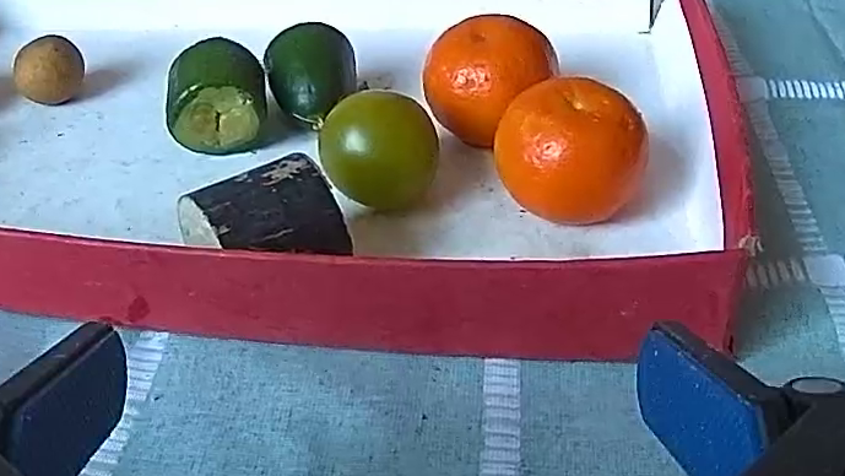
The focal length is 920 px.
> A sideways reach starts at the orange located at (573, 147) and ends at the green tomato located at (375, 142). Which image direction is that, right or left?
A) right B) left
B) left
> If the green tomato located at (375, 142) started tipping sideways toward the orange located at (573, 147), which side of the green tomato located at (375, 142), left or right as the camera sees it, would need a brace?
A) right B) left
A) right
